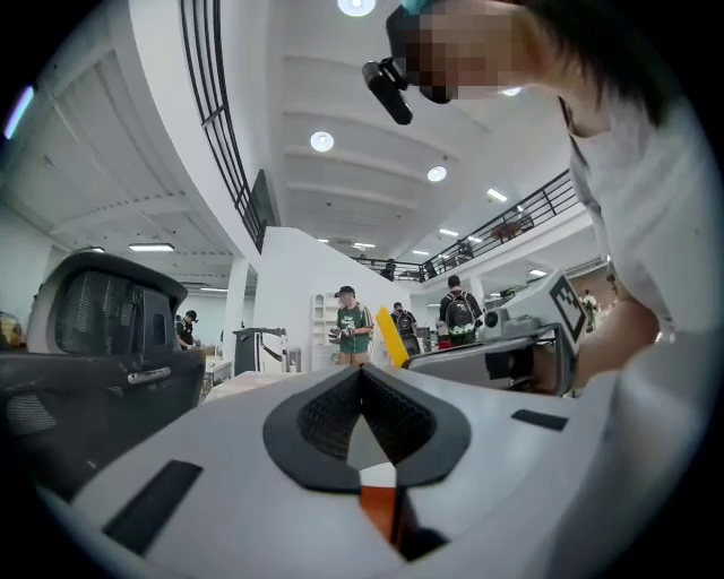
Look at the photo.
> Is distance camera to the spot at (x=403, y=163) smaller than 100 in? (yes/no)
No.
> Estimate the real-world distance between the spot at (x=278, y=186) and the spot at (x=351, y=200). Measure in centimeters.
225.1
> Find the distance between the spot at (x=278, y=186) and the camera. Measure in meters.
4.082
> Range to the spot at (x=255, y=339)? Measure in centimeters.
213.6
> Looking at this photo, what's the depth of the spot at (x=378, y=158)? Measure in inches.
149.8
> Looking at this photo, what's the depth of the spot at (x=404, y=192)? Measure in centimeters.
489.3
